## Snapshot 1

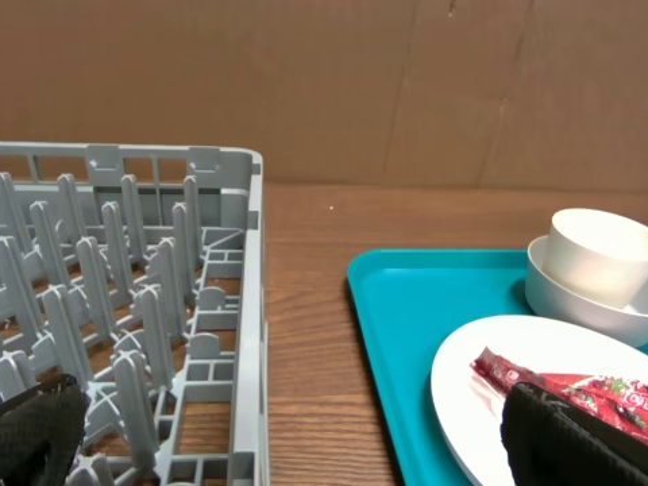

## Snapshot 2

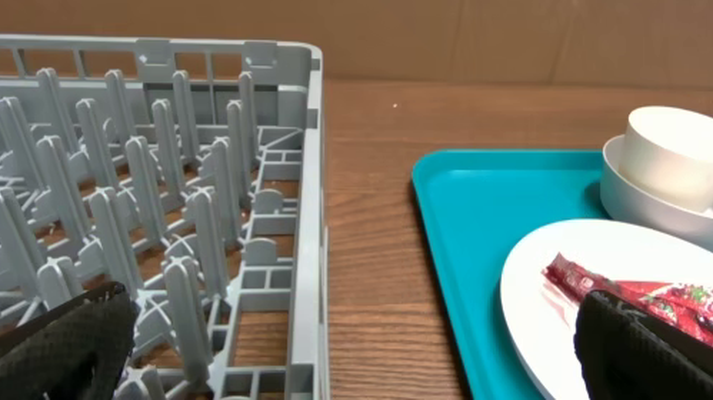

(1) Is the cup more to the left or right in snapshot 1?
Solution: right
